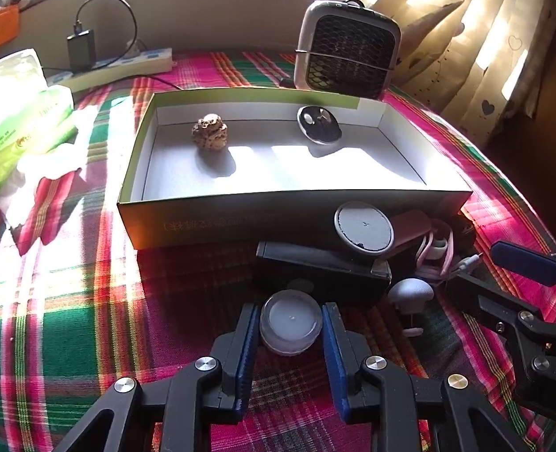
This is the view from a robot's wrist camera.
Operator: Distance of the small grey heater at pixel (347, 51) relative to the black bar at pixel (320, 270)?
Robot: approximately 263 millimeters
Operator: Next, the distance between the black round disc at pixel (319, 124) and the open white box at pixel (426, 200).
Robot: approximately 117 millimeters
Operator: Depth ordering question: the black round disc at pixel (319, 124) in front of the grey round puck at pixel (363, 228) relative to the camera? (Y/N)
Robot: N
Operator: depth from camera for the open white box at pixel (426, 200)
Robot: approximately 165 millimeters
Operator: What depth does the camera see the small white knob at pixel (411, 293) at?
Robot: approximately 124 millimeters
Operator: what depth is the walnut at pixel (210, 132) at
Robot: approximately 188 millimeters
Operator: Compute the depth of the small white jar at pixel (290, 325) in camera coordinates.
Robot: approximately 108 millimeters
